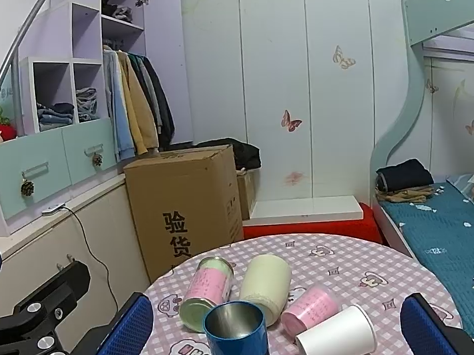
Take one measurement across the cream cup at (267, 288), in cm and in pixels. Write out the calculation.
Actual span: about 7.5 cm
Edges: (242, 280), (288, 296)
Apparent span = sqrt((288 - 242)^2 + (296 - 280)^2) = 49 px
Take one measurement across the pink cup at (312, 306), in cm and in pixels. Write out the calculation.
Actual span: about 8.3 cm
Edges: (282, 325), (332, 295)
Apparent span = sqrt((332 - 282)^2 + (325 - 295)^2) = 58 px
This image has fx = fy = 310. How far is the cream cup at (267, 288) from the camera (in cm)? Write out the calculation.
Distance from the camera = focal length * actual span / apparent span = 310 * 7.5 / 49 = 47.4 cm
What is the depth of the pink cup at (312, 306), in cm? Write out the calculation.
Distance from the camera = focal length * actual span / apparent span = 310 * 8.3 / 58 = 44.4 cm
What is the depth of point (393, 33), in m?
1.592
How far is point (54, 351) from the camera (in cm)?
7.4
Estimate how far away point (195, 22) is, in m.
1.653
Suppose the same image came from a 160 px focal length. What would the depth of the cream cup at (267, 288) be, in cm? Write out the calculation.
Distance from the camera = focal length * actual span / apparent span = 160 * 7.5 / 49 = 24.5 cm
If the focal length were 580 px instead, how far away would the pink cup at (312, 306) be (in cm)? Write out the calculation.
Distance from the camera = focal length * actual span / apparent span = 580 * 8.3 / 58 = 83.0 cm
